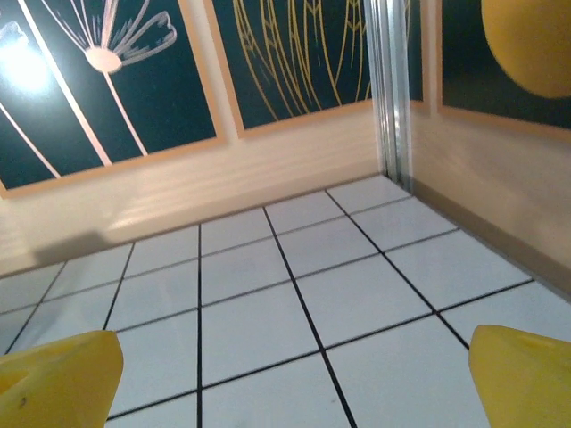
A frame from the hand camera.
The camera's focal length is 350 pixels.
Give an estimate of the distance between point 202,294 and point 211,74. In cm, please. 31.0 cm
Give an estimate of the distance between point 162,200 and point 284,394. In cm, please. 38.5 cm
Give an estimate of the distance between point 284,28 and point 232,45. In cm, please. 7.7 cm
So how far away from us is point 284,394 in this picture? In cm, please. 25.2 cm
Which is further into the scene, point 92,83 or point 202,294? Point 92,83
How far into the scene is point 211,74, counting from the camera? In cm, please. 49.6 cm
